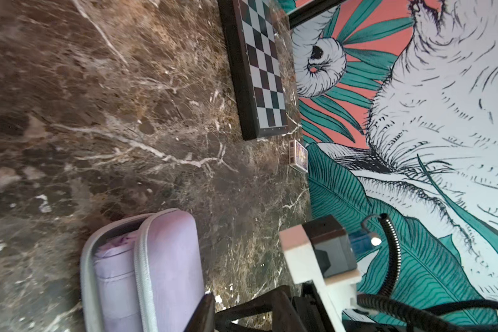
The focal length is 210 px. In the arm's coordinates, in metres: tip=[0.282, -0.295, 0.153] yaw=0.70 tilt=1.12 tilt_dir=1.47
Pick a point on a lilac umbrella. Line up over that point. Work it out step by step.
Lilac umbrella: pixel (114, 286)
Where the gripper would land: (126, 276)
Offset right in the image ≈ -0.004 m
Offset up in the image ≈ -0.006 m
Image right, in the arm's axes = (cos(yaw), sin(yaw)) = (cos(0.70), sin(0.70)) = (0.765, 0.644)
Image up, in the arm's axes = (-sin(yaw), cos(yaw)) = (-0.644, 0.765)
Move = offset right × image right + offset up × image up = -0.004 × (0.765, 0.644) + (-0.006) × (-0.644, 0.765) = (0.001, -0.007) m
Goal = tip + move = (0.282, -0.295) + (0.001, -0.007) = (0.283, -0.302) m
Distance to move = √(0.001² + (-0.007)²) = 0.007 m
Lined up already (within 0.02 m)? 0.007 < 0.02, so yes
